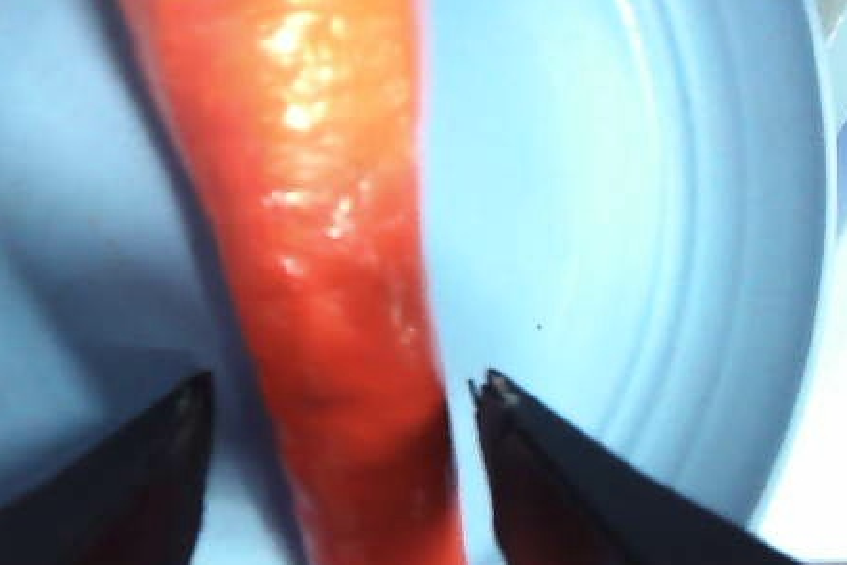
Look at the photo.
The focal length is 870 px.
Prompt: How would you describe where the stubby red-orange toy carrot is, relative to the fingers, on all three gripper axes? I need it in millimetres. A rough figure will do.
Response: left: 5 mm, up: 26 mm, forward: 1 mm

